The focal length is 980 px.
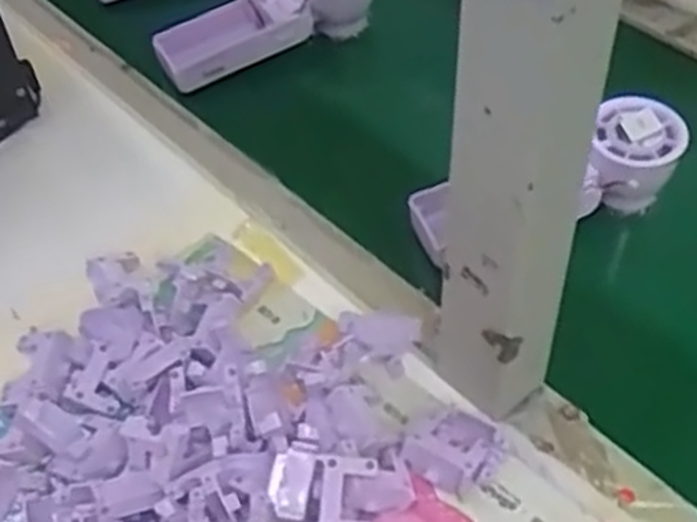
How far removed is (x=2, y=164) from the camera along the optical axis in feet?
2.078

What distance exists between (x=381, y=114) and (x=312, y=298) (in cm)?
24.7

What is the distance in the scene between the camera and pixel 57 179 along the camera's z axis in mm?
630

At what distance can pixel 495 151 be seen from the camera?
0.366 metres

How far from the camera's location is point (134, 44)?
0.796 metres

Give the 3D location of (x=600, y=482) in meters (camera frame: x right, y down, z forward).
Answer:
(0.122, 0.107, 0.479)

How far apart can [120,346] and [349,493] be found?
0.150 metres

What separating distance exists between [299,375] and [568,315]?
19.5 centimetres

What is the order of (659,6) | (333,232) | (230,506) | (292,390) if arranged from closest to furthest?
1. (230,506)
2. (292,390)
3. (333,232)
4. (659,6)

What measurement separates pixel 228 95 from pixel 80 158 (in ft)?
0.422

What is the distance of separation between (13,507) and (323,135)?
37.7 centimetres

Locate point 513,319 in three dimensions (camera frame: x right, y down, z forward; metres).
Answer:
(0.073, 0.026, 0.436)

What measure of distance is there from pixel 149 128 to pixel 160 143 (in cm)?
2.0

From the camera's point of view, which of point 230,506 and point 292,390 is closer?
point 230,506

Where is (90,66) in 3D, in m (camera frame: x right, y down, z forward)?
(-0.190, -0.143, 0.716)

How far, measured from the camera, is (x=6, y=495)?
480 millimetres

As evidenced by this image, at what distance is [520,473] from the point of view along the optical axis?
47.6cm

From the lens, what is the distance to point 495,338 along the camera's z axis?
444 millimetres

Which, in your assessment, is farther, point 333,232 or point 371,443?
point 333,232

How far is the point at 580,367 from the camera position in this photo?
58.9 centimetres

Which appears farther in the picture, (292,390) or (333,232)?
(333,232)

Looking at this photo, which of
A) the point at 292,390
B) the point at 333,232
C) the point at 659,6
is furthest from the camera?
the point at 659,6

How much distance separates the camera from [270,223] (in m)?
0.600
